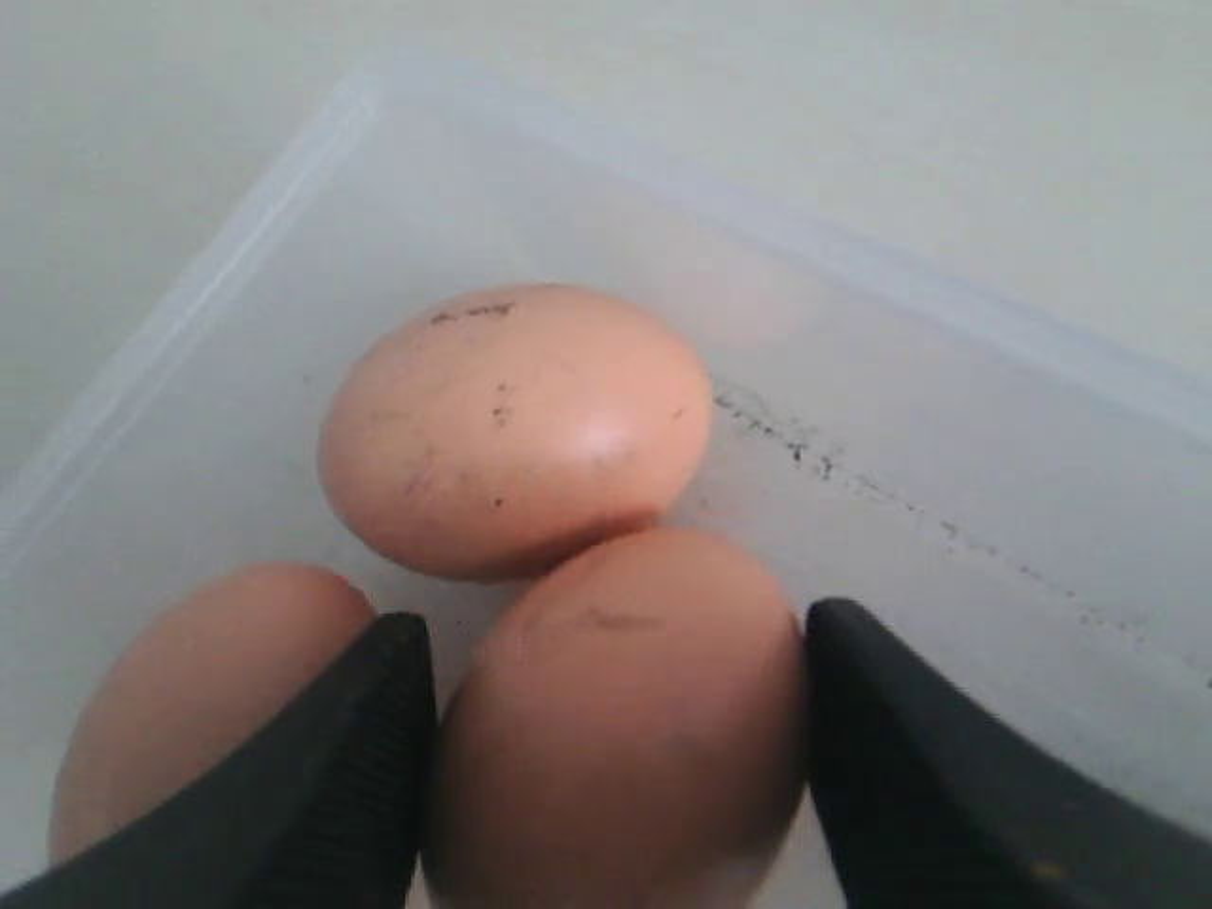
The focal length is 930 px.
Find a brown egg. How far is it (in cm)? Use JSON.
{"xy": [523, 425], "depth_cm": 11.4}
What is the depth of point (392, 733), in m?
0.10
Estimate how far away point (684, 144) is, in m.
0.18
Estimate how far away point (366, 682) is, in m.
0.10
